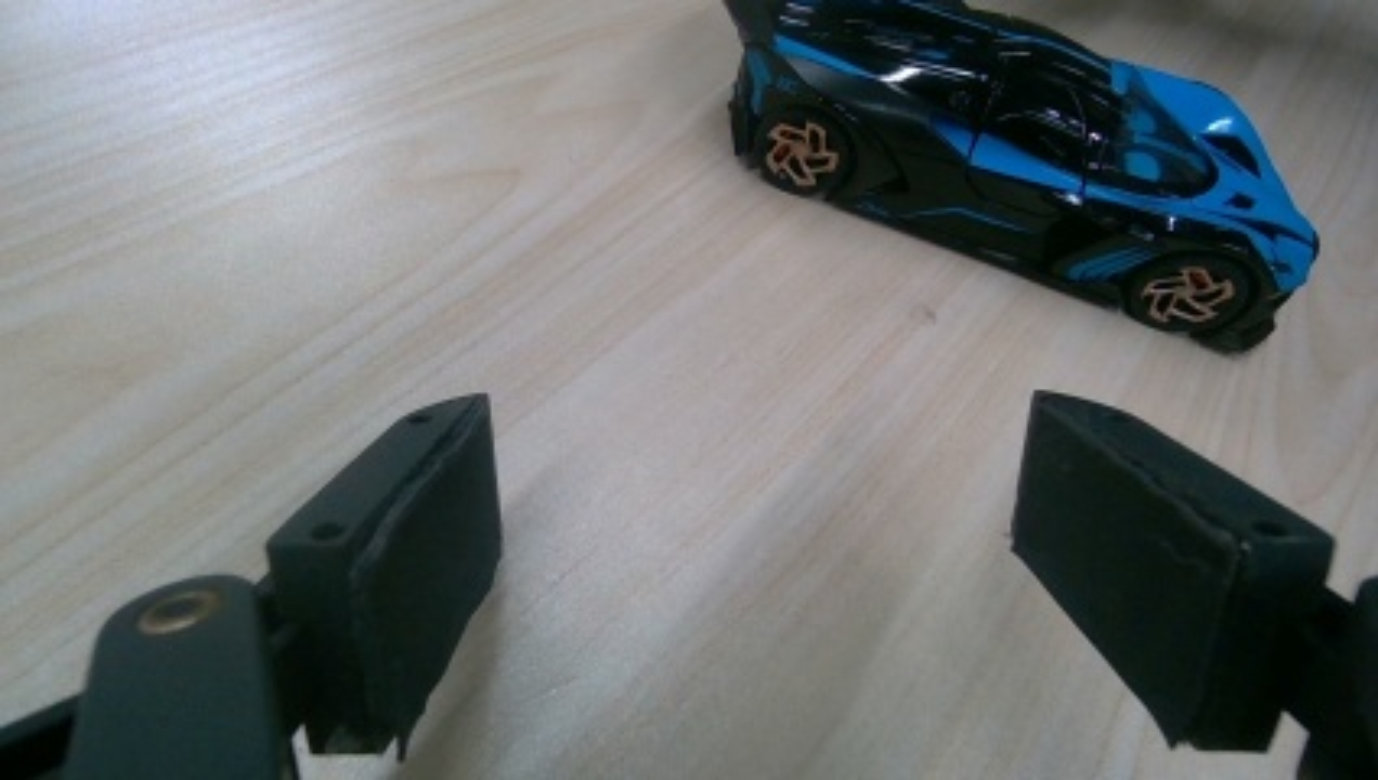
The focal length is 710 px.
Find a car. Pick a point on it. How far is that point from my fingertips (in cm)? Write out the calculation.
Where the fingertips would meet: pixel (749, 437), depth ≈ 11.4 cm
Car: pixel (931, 112), depth ≈ 15.1 cm
Ahead = object depth - fingertip depth = 15.1 - 11.4 = 3.7 cm
Right of the fingertips ≈ 4.2 cm
Down from the fingertips ≈ -6.7 cm
Straight-line distance = √(ahead² + right² + down²) = √(3.7² + 4.2² + (-6.7)²) = 8.7 cm
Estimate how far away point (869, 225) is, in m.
0.168
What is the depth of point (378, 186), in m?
0.148
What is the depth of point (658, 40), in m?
0.196
